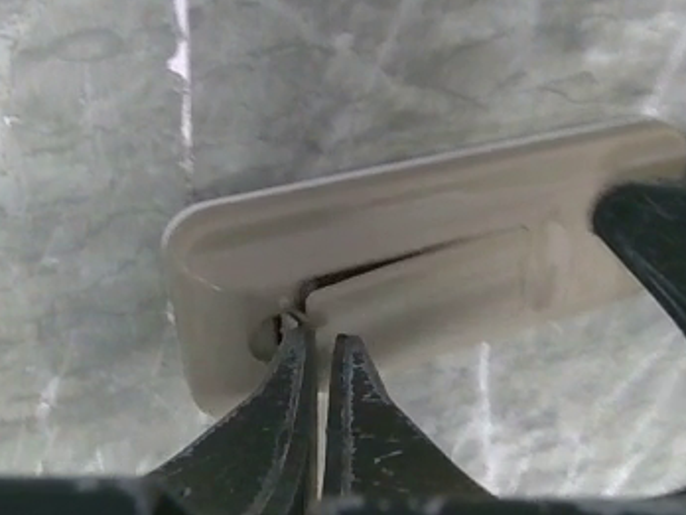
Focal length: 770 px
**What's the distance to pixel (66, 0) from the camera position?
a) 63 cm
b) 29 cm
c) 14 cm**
c

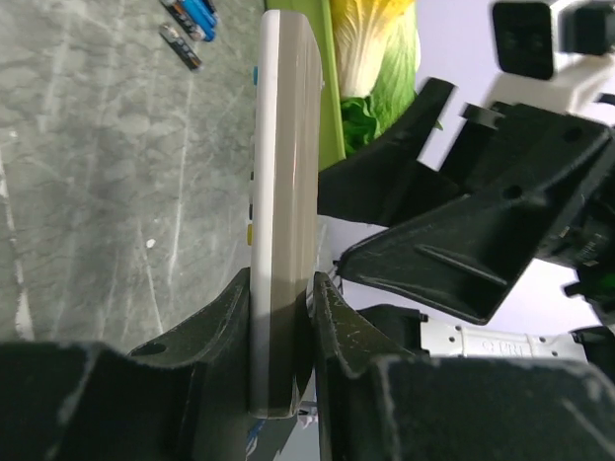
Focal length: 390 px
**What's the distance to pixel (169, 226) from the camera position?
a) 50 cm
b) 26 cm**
b

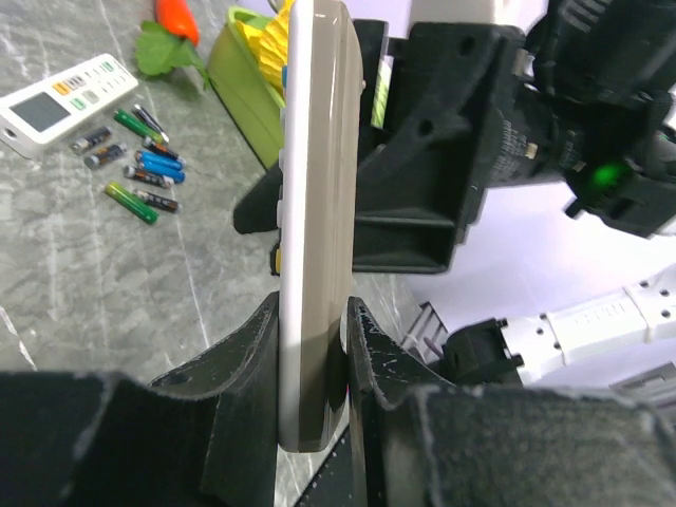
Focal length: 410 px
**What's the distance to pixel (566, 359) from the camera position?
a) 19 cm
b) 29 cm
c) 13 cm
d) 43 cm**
d

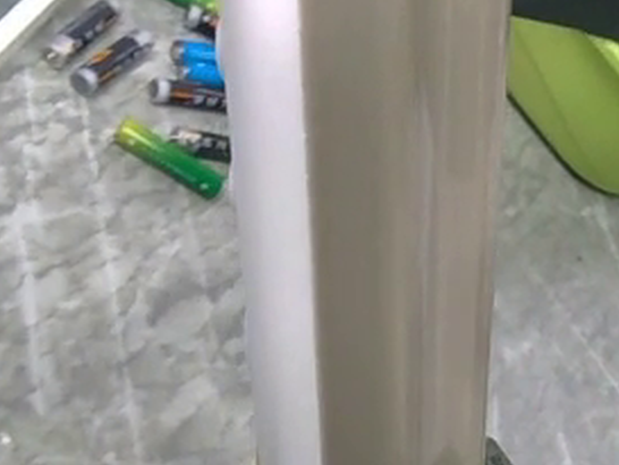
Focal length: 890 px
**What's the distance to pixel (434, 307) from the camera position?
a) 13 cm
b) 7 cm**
b

